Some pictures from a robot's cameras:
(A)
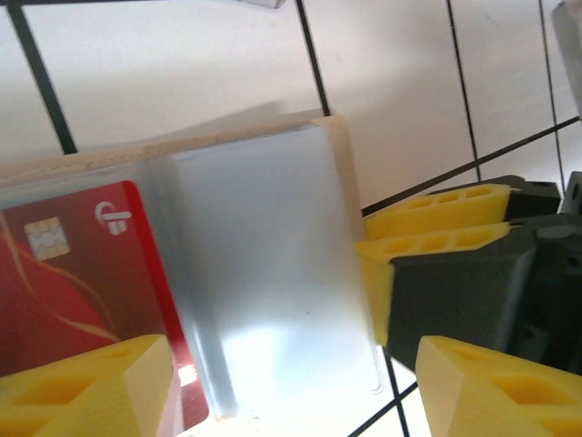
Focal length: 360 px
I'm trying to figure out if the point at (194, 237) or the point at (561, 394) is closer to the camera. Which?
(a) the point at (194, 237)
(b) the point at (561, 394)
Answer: (b) the point at (561, 394)
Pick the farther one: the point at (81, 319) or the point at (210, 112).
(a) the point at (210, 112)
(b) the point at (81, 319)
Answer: (a) the point at (210, 112)
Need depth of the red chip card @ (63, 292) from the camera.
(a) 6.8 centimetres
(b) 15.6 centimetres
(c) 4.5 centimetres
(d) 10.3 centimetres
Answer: (d) 10.3 centimetres
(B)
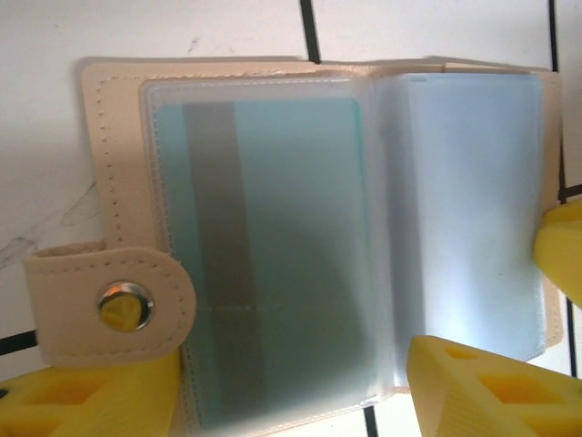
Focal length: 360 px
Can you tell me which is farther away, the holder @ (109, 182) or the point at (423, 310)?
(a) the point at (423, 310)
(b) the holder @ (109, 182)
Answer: (a) the point at (423, 310)
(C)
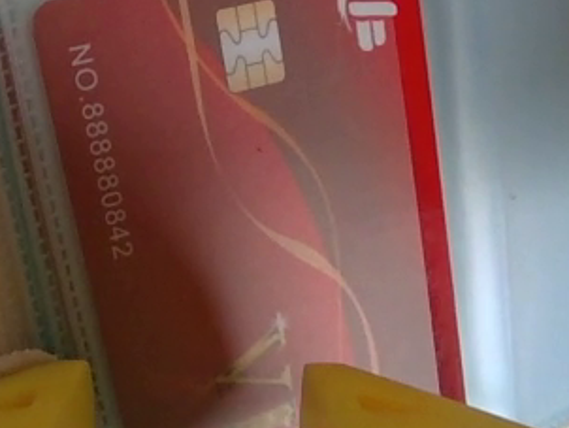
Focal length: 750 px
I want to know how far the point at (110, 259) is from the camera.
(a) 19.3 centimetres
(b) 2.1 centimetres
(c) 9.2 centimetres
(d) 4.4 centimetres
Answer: (c) 9.2 centimetres
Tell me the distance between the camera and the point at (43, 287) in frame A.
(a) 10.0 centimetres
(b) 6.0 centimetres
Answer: (a) 10.0 centimetres
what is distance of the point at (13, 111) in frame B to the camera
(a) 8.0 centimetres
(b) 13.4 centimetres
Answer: (a) 8.0 centimetres
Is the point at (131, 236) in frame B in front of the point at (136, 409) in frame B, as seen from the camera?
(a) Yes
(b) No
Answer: (b) No
